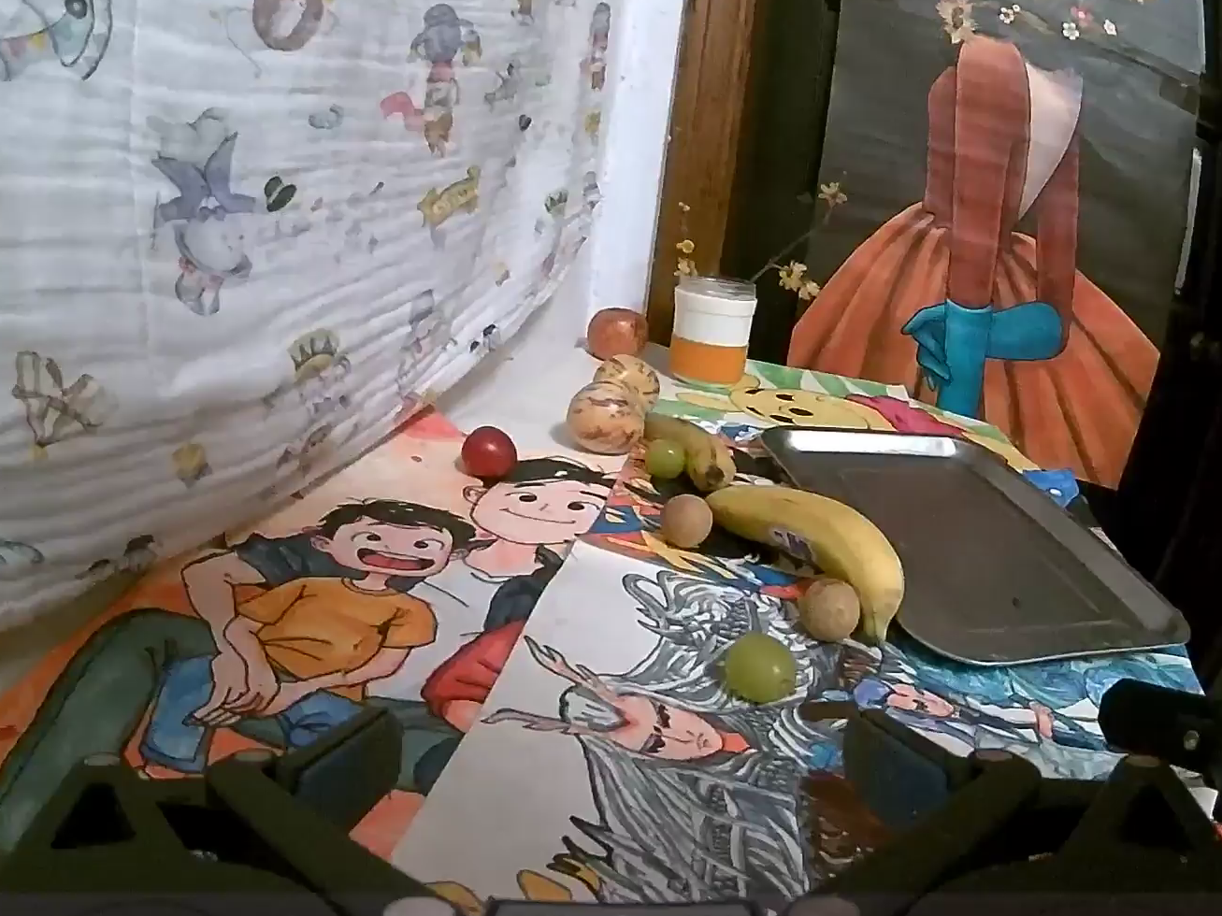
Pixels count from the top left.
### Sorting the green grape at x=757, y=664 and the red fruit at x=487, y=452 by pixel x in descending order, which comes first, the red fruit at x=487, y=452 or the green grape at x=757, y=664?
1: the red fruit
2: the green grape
2

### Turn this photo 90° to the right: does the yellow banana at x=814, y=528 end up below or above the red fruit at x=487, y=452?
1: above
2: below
2

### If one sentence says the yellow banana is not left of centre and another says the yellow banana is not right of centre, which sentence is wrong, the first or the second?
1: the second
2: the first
1

